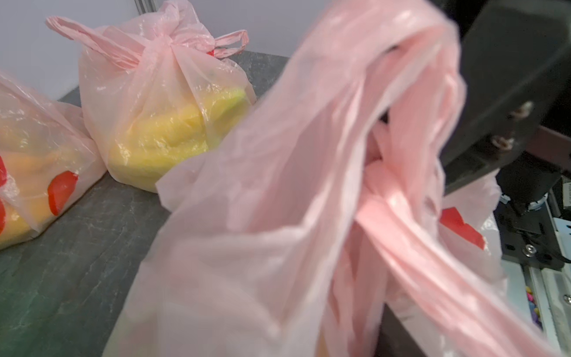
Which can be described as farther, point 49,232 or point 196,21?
point 196,21

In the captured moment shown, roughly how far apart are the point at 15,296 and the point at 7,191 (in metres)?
0.104

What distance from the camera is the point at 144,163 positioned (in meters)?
0.336

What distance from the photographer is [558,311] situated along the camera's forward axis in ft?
0.977

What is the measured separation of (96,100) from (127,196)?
0.124m

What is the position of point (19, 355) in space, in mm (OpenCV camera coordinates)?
(-248, 153, 285)

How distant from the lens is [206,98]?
347 mm

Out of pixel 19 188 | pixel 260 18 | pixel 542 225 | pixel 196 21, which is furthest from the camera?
pixel 260 18

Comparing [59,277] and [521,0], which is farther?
[59,277]

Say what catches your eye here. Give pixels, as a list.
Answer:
- knot [375,169]

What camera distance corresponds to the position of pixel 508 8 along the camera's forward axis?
0.063 metres

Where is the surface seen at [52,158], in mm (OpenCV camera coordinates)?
(-280, -24, 352)

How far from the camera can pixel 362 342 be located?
0.078m

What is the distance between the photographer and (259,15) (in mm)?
640

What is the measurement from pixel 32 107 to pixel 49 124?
2.6 centimetres

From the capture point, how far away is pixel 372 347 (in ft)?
0.258

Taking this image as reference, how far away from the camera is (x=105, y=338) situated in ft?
0.957

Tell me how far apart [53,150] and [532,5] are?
44.6 centimetres
